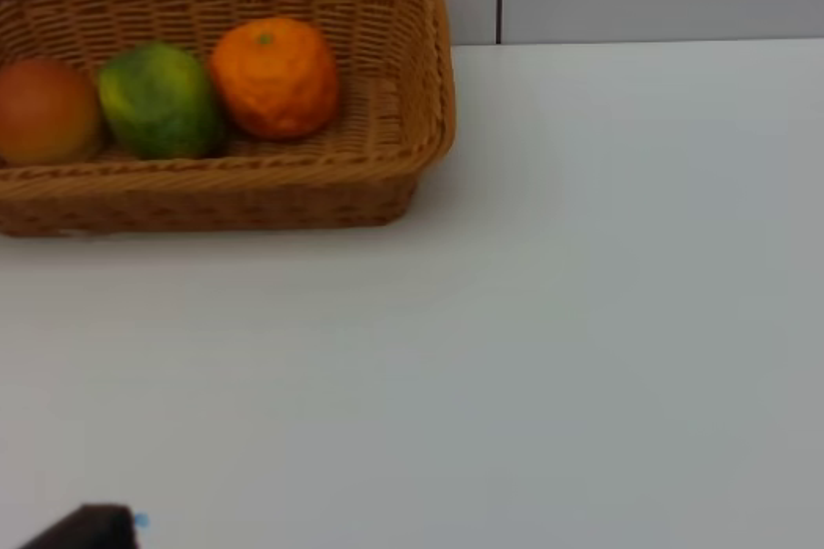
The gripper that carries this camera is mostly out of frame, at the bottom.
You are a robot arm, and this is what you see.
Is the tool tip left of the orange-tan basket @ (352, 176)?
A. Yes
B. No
B
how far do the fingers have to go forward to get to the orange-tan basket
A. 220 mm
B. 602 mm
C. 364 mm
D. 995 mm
C
